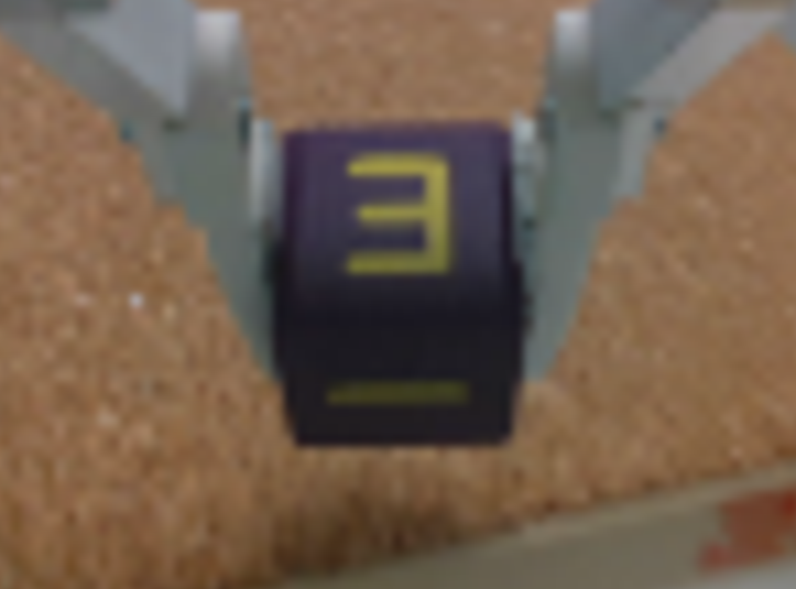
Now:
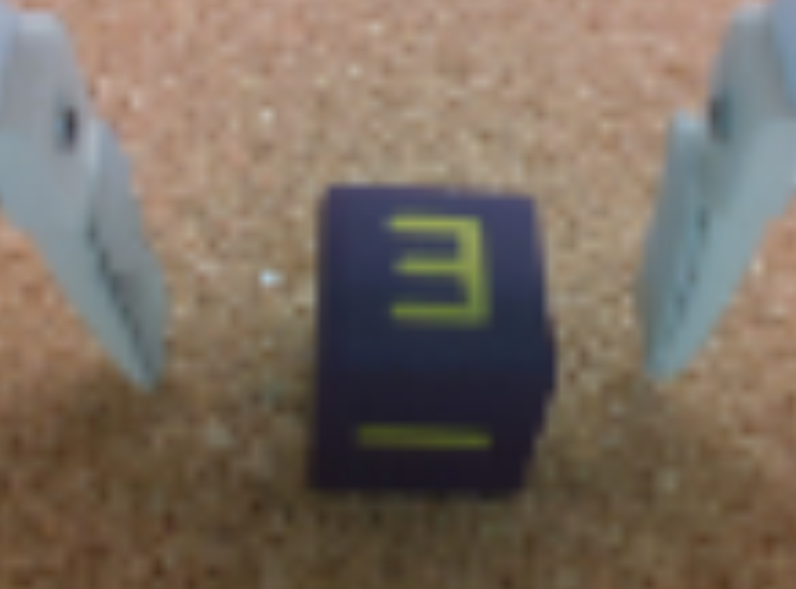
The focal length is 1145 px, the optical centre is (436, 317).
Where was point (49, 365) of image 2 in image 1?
out of view
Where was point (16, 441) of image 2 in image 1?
out of view
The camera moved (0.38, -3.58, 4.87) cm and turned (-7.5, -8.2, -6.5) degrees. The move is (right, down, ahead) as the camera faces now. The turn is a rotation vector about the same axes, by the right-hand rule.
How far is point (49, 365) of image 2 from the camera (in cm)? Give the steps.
In image 1: out of view, so can't triangulate
Depth ≈ 19.5 cm
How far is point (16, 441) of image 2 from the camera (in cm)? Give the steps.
In image 1: out of view, so can't triangulate
Depth ≈ 18.5 cm
